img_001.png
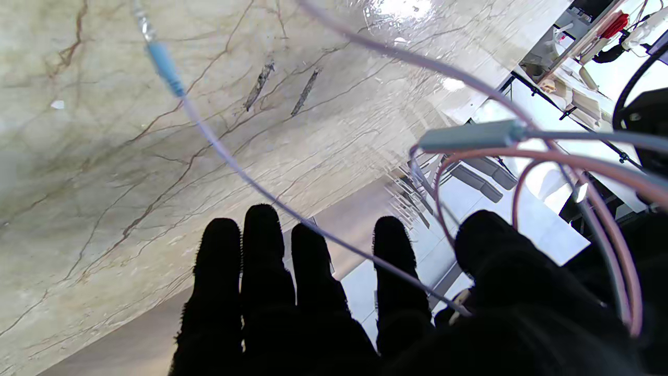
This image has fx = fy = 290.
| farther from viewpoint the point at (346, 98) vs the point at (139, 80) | point at (346, 98) |
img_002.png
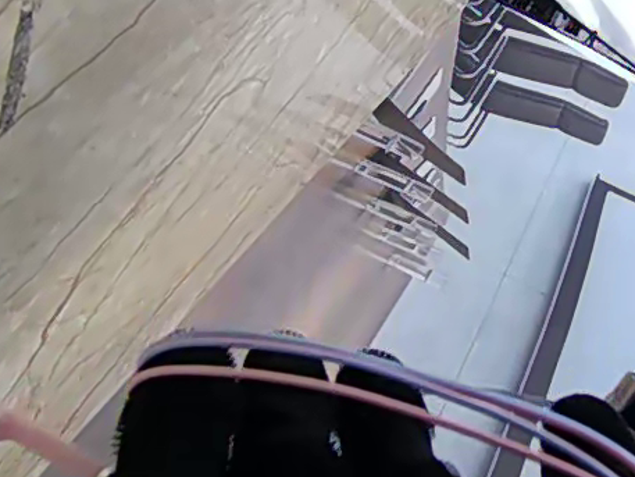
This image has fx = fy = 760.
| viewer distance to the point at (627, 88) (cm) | 124.1 |
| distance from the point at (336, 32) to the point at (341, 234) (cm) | 28.8 |
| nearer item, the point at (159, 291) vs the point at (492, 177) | point at (159, 291) |
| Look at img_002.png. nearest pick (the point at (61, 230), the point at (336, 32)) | point at (61, 230) |
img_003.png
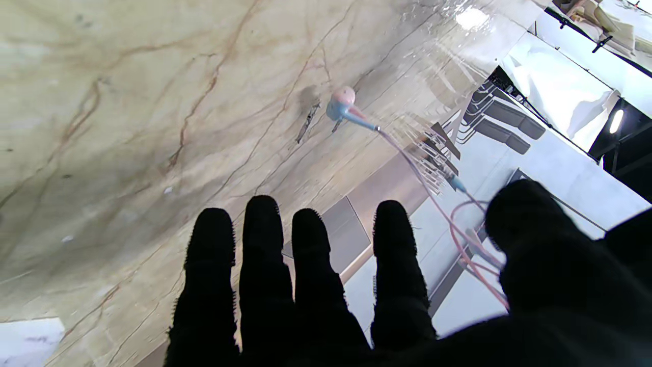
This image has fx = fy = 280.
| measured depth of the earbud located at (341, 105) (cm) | 22.0 |
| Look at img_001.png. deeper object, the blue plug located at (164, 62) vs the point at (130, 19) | blue plug located at (164, 62) |
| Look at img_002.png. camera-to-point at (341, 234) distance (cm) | 82.2 |
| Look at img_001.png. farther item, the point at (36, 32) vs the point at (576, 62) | point at (576, 62) |
